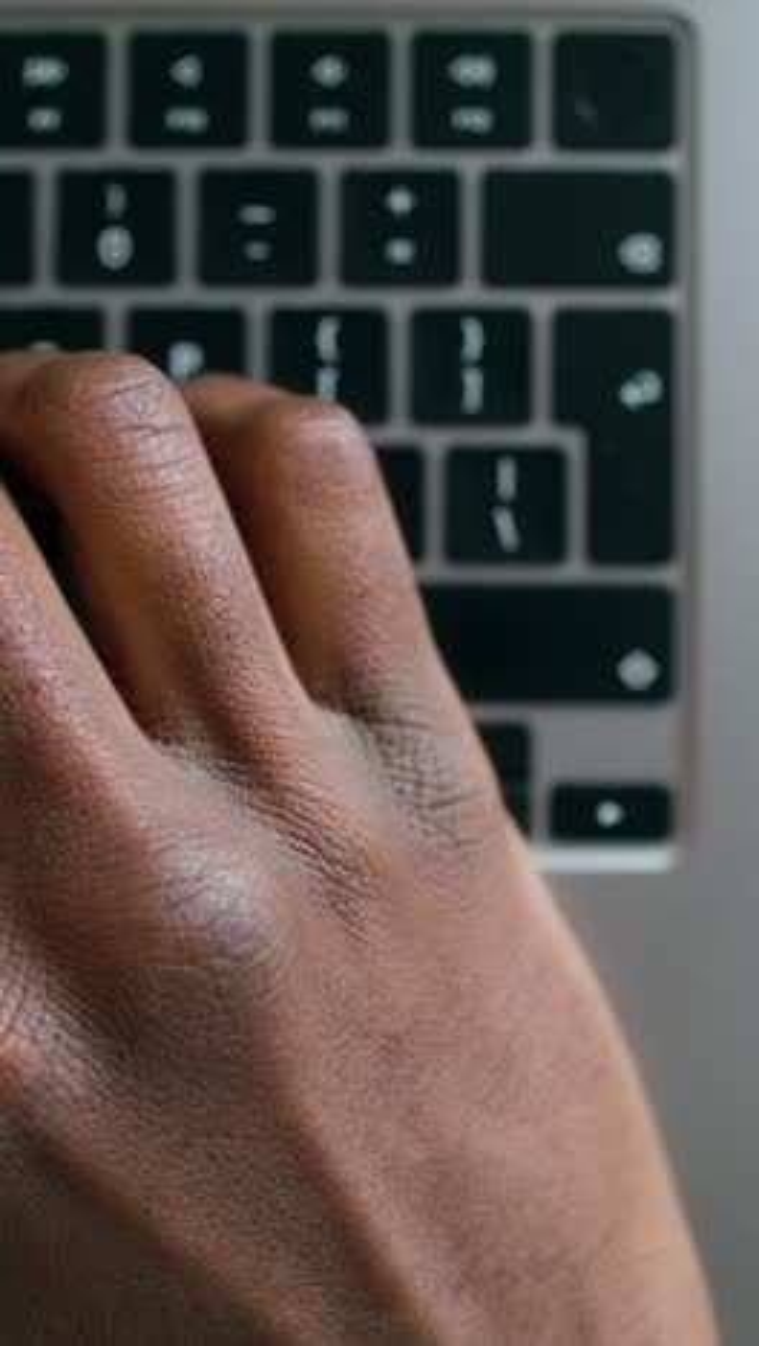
The black key at x=556, y=642 is how far from the camera? Spell it out. Thirty-eight centimetres.
